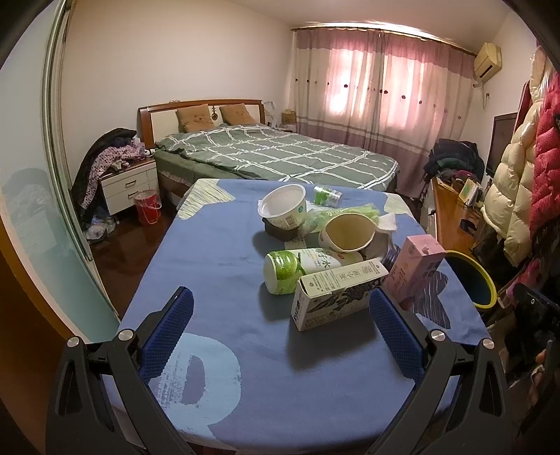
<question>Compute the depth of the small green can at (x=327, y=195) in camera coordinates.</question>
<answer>0.50 m</answer>
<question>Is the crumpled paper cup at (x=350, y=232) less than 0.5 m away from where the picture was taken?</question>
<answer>yep</answer>
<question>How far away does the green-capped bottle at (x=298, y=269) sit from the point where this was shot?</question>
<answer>0.27 m</answer>
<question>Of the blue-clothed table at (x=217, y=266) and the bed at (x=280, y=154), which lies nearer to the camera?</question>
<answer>the blue-clothed table</answer>
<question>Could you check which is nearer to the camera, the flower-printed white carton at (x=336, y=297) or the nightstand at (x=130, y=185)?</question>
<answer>the flower-printed white carton</answer>
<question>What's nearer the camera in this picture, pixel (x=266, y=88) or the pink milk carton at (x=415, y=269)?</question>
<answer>the pink milk carton at (x=415, y=269)</answer>
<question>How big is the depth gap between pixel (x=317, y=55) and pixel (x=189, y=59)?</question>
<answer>0.85 m</answer>
